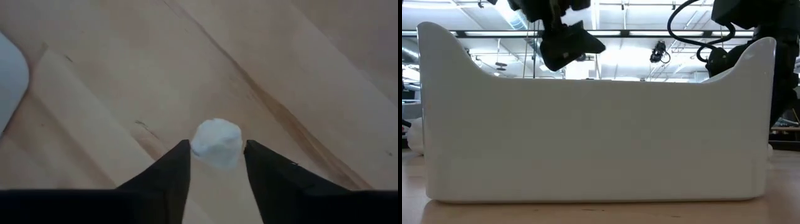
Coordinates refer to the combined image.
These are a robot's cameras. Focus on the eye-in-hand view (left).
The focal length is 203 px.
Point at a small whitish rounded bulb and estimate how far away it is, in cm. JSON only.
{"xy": [216, 142], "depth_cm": 11.2}
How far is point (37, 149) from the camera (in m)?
0.175
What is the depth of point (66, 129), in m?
0.165
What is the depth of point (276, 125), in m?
0.130
